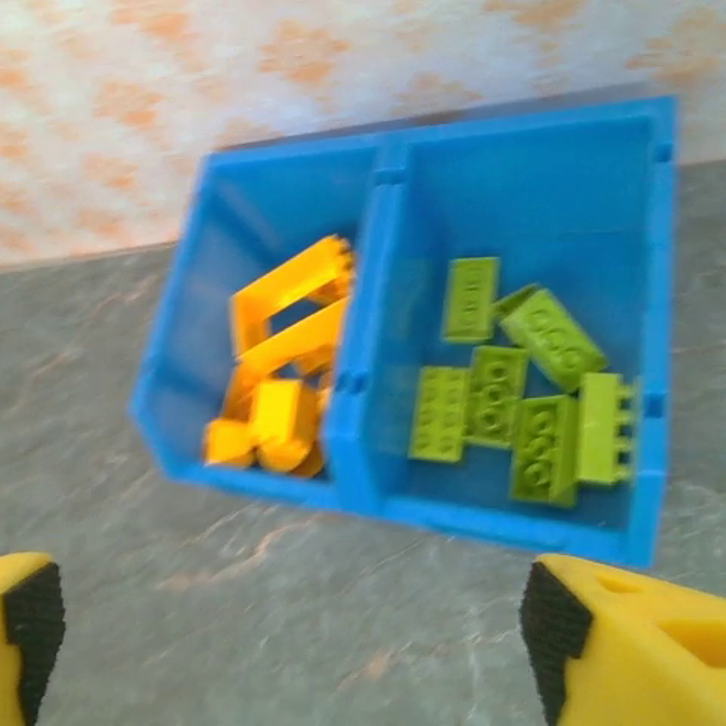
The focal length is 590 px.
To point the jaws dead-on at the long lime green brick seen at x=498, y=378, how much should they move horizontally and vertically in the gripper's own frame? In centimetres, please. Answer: right: 13.6 cm, down: 10.9 cm
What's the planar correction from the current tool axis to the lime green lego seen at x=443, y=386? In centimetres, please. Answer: right: 10.3 cm, down: 11.9 cm
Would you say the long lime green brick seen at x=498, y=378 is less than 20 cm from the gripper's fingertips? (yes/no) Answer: no
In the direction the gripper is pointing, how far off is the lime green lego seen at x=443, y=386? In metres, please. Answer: around 0.282 m
